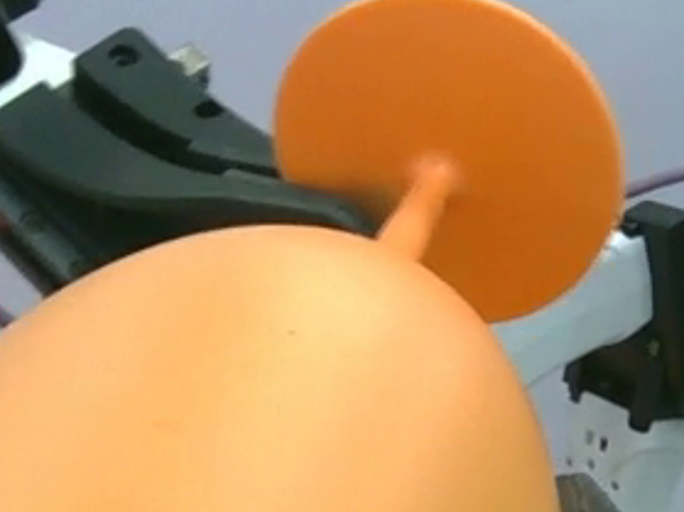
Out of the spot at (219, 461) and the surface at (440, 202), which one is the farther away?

The surface at (440, 202) is the farther one.

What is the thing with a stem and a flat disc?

It looks like an orange plastic goblet, with a rounded body, a thin stem and a round base.

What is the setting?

It appears to be a robot workspace, with white and black machine parts in front of a plain greyish-purple background.

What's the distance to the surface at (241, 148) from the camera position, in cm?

26.7cm or so.

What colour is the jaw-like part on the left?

Black

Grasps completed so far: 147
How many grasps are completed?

147 grasps have been completed so far.

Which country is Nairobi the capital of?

Kenya

